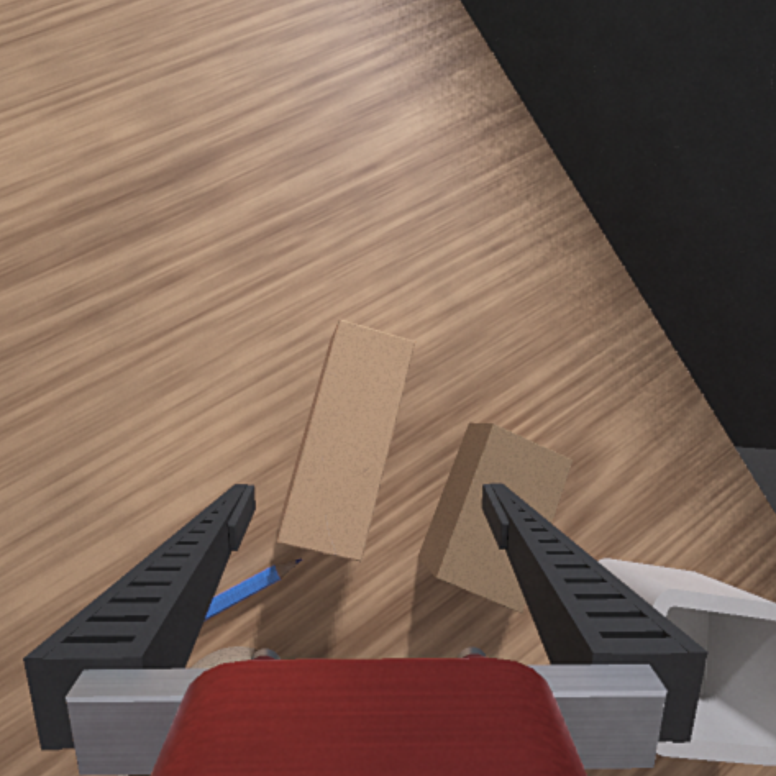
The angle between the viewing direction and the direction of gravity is 12 degrees.
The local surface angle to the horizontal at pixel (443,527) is 90 degrees.
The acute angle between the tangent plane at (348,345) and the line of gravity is 90 degrees.
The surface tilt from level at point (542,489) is 0 degrees.
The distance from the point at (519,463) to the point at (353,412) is 10.7 centimetres.
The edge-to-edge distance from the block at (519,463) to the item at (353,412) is 4.8 centimetres.
